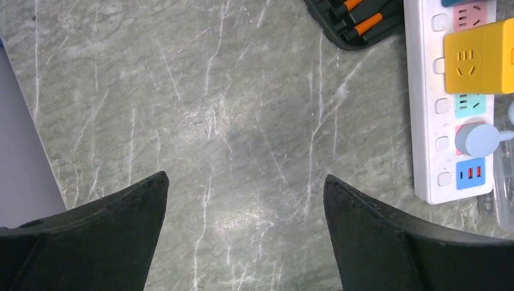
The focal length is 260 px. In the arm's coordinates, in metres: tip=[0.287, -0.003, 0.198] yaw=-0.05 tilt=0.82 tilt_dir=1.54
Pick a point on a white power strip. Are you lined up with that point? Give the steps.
White power strip: pixel (437, 112)
Spot straight below the gripper: (254, 150)
Offset right in the image ≈ 0.198 m
Offset up in the image ≈ 0.049 m
Image right, in the arm's axes = (cos(yaw), sin(yaw)) = (cos(-0.05), sin(-0.05)) = (0.999, -0.050)
Image up, in the arm's axes = (-sin(yaw), cos(yaw)) = (0.050, 0.999)
Move = offset right * image right + offset up * image up = 0.198 * (0.999, -0.050) + 0.049 * (0.050, 0.999) = (0.200, 0.039) m
Goal = tip + move = (0.287, -0.003) + (0.200, 0.039) = (0.487, 0.036) m
Length of the move = sqrt(0.200^2 + 0.039^2) = 0.204 m
Lined up (within 0.02 m)? 0.204 >= 0.02, so no
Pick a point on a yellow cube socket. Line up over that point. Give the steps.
Yellow cube socket: pixel (479, 46)
Spot straight below the gripper: (254, 150)
Offset right in the image ≈ 0.200 m
Offset up in the image ≈ 0.103 m
Image right, in the arm's axes = (cos(yaw), sin(yaw)) = (cos(-0.05), sin(-0.05)) = (0.999, -0.050)
Image up, in the arm's axes = (-sin(yaw), cos(yaw)) = (0.050, 0.999)
Move = offset right * image right + offset up * image up = 0.200 * (0.999, -0.050) + 0.103 * (0.050, 0.999) = (0.205, 0.093) m
Goal = tip + move = (0.287, -0.003) + (0.205, 0.093) = (0.492, 0.090) m
Length of the move = sqrt(0.205^2 + 0.093^2) = 0.225 m
Lined up already (within 0.02 m)? 0.225 >= 0.02, so no
